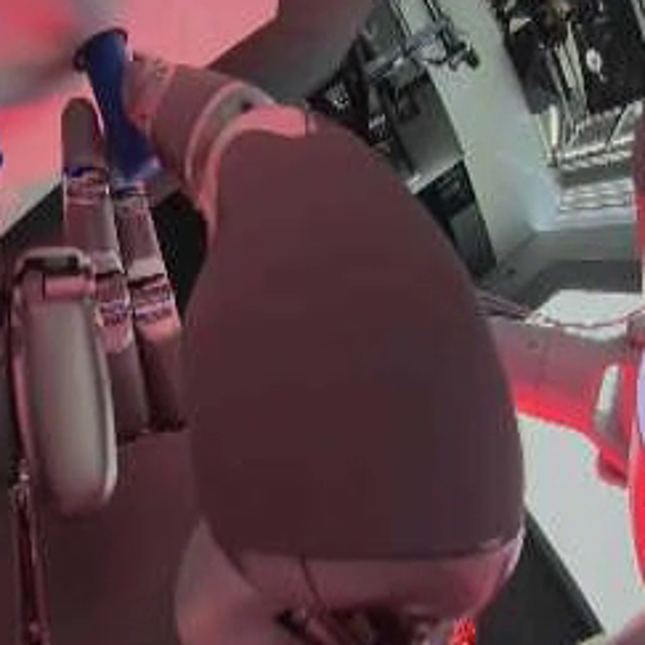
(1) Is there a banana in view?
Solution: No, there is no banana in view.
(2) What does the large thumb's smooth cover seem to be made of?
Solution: It seems to be made of plastic.
(3) What is the distance between the camera and the spot at [426, 171]? In inches, please. No need to be exact. Just the number.
Solution: 55
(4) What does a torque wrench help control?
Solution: How tightly a bolt is fastened
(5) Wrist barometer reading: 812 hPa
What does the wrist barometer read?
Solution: The wrist barometer reads 812 hPa.
(6) Taking depth into account, what's the distance between the small blue peg @ [107, 91] and the spot at [250, 41]? In inches, please. No need to be exact. Just the number.
Solution: 6
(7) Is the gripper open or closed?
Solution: The gripper looks partly closed, with its thumb bent toward its fingers.
(8) The small blue peg @ [107, 91] and the spot at [65, 9]: which one is nearer to the camera?
Solution: spot at [65, 9]
